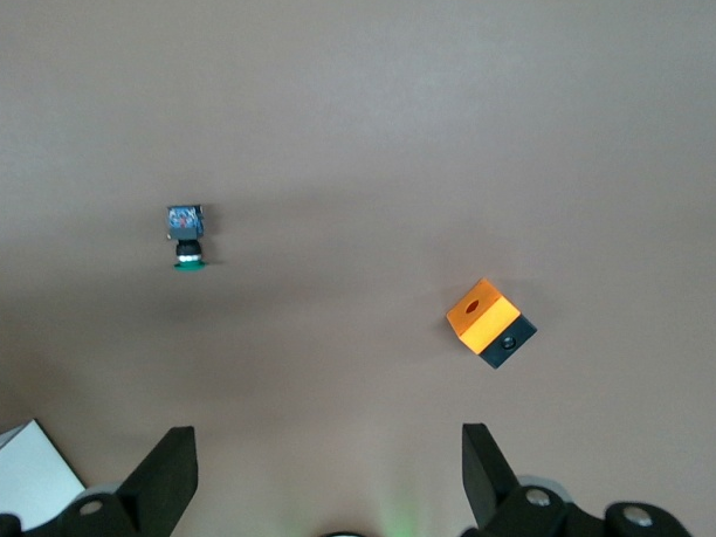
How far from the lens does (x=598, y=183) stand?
565 millimetres

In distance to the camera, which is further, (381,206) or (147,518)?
(381,206)

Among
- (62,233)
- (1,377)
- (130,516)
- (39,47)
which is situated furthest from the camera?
(1,377)

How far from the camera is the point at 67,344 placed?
0.603 metres

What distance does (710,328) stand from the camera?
626 mm

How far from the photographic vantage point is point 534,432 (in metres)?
0.667

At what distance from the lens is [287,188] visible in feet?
1.827

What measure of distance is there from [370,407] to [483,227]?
297mm

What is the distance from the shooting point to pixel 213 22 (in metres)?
0.502

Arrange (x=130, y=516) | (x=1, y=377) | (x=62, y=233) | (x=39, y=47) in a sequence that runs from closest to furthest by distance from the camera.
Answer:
1. (x=130, y=516)
2. (x=39, y=47)
3. (x=62, y=233)
4. (x=1, y=377)

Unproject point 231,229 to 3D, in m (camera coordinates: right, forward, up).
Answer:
(-0.159, 0.569, 0.049)

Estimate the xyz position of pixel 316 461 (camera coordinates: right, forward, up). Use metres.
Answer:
(-0.062, 0.670, -0.286)

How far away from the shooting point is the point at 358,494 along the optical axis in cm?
68.9

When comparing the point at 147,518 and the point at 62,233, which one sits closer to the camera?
the point at 147,518

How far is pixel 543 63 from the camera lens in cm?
52.3

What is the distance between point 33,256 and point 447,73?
560mm

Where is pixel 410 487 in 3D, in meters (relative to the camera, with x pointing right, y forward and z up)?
(0.079, 0.688, -0.334)

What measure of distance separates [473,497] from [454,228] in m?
0.468

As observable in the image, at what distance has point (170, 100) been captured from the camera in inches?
20.62

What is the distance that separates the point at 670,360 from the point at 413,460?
1.302 ft

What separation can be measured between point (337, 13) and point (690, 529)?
0.931 meters

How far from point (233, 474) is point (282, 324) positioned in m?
0.254

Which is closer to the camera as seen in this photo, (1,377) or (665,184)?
(665,184)
